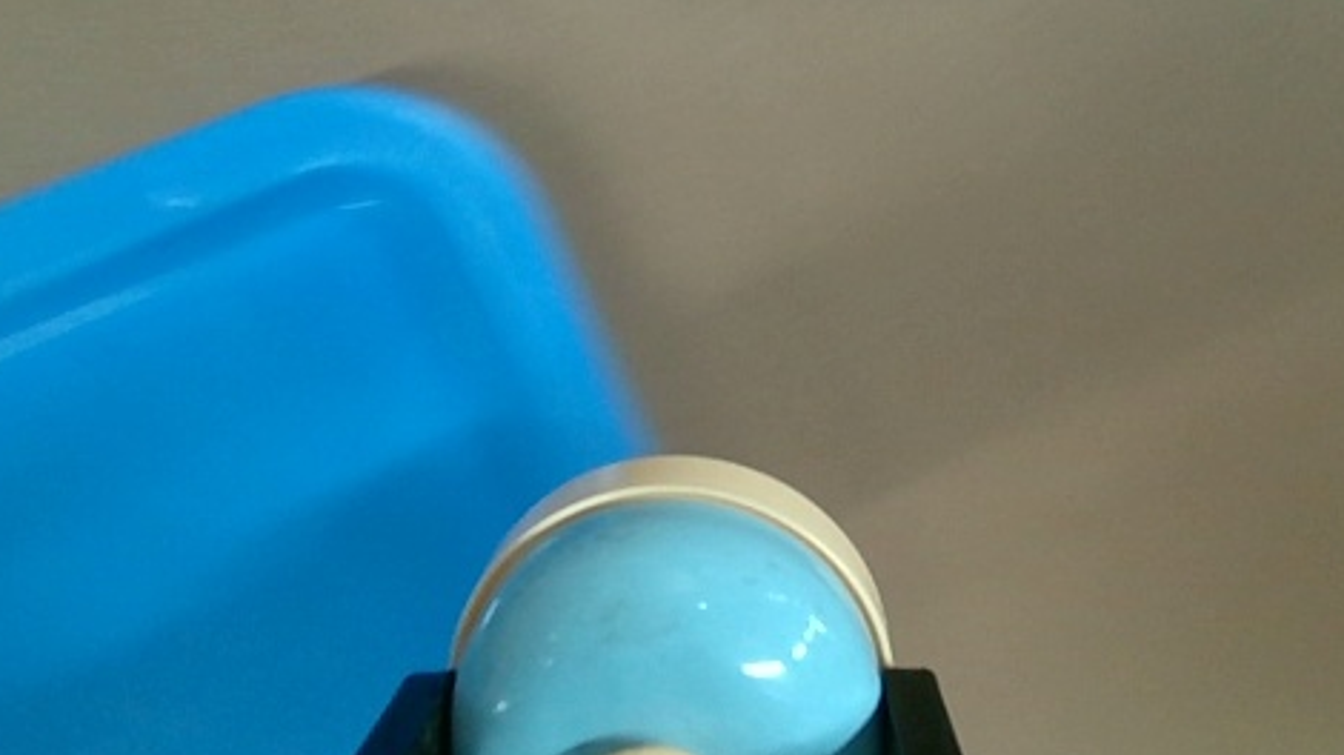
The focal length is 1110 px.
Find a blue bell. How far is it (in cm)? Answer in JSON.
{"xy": [667, 699], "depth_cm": 12.7}
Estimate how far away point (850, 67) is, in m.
0.25
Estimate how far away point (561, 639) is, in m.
0.13
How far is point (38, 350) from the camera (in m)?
0.21
